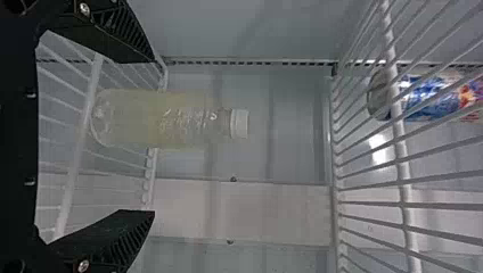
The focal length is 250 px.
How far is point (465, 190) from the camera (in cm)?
36.5
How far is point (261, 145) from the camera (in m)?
0.408
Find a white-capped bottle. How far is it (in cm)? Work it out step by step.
Location: (171, 120)
Edges: (168, 147), (171, 91)
Size in pixels = sqrt((171 - 168)^2 + (147 - 91)^2) = 56 px
Actual size: about 5.4 cm
Depth = focal length * actual size / size in pixels = 250 * 5.4 / 56 = 24.1 cm
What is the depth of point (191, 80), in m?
0.435
